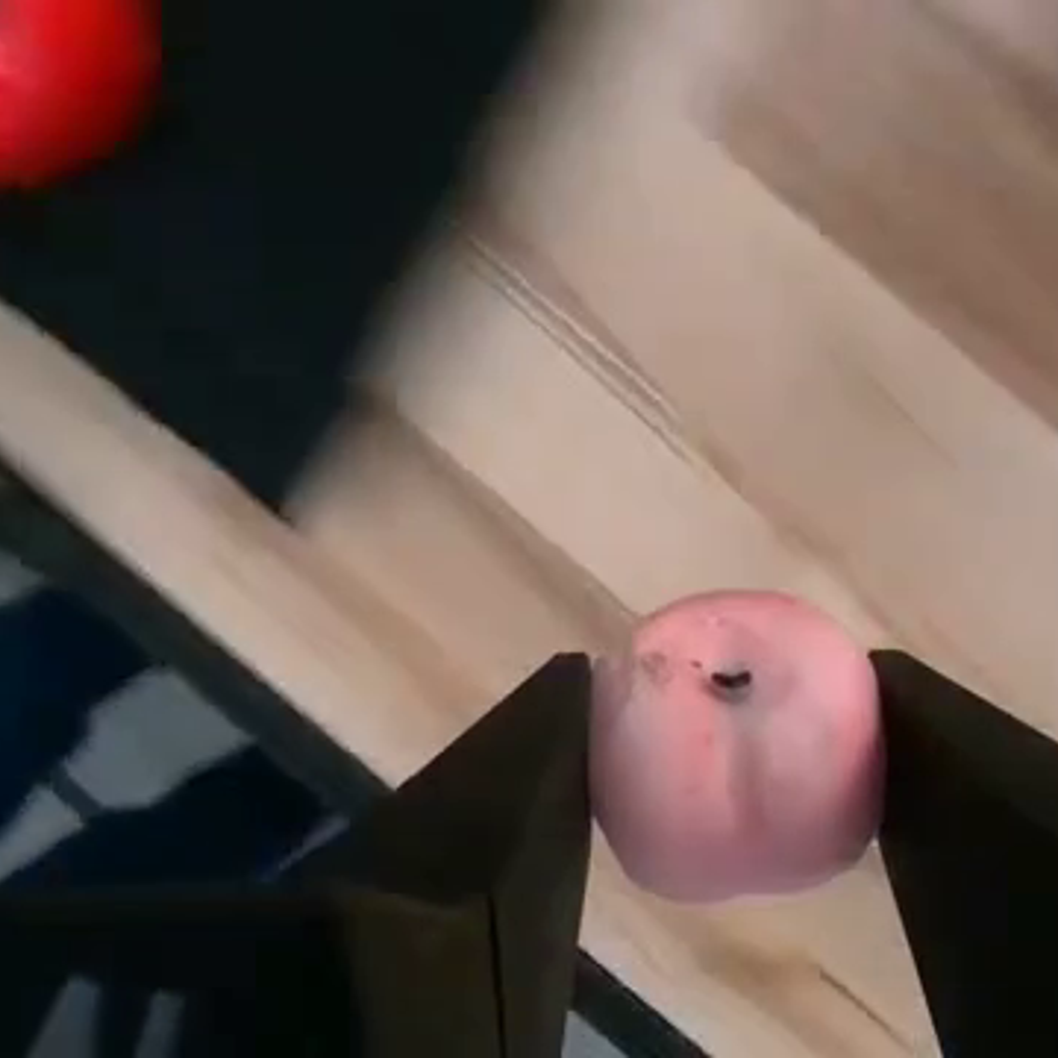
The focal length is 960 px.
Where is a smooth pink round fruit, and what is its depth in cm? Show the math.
Location: (739, 762)
Edges: (719, 595), (749, 891)
Size in pixels = sqrt((749 - 719)^2 + (891 - 595)^2) = 298 px
Real size ≈ 2.8 cm
Distance = focal length * real size / size in pixels = 960 * 2.8 / 298 = 9.0 cm
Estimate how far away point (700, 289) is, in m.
0.176
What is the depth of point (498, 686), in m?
0.226
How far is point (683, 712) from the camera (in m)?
0.088
